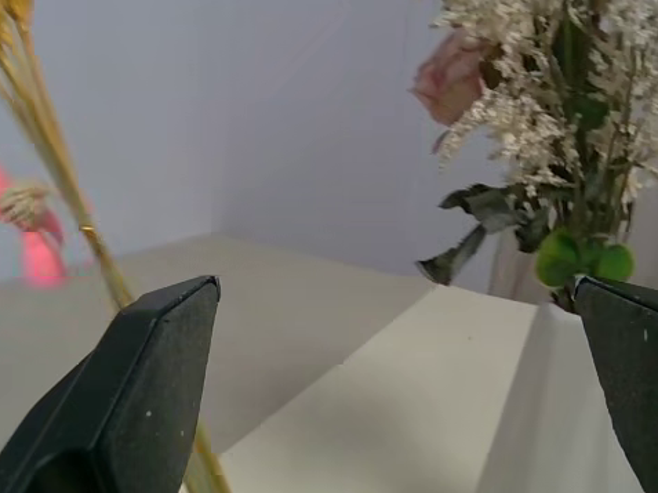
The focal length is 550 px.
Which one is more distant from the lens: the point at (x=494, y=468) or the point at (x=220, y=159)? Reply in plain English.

Measured from the camera, the farther of the point at (x=494, y=468) and the point at (x=220, y=159) is the point at (x=220, y=159).

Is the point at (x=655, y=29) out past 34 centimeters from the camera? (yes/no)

No

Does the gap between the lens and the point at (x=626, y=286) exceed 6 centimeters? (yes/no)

Yes

